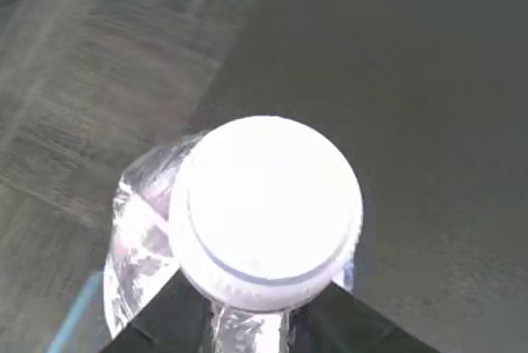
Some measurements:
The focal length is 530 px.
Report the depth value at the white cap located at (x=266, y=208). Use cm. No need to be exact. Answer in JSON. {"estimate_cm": 8}
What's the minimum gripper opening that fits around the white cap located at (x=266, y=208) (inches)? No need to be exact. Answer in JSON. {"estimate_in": 1}
